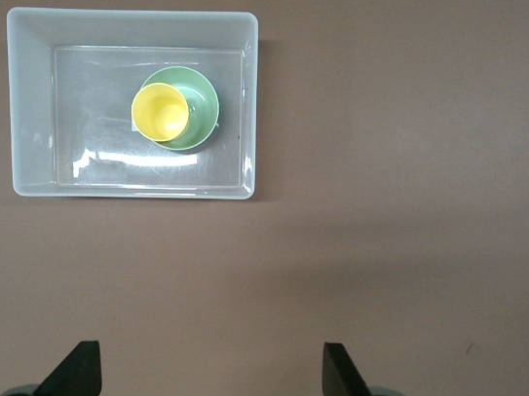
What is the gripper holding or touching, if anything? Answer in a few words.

Nothing

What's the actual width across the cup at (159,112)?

Edge to edge, the cup at (159,112) spans 0.076 m.

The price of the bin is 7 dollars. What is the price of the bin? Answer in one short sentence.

The bin's price is 7 dollars.

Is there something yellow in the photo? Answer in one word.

Yes

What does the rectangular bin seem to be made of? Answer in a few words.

Translucent plastic

